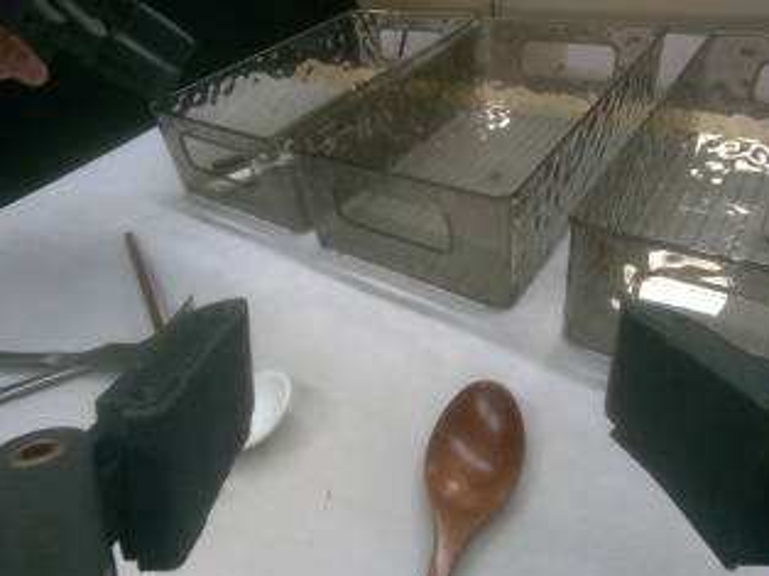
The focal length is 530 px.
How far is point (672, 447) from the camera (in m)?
0.08
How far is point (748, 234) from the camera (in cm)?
32.1
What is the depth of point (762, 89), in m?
0.38
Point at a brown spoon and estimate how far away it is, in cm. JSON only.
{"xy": [478, 444], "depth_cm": 22.6}
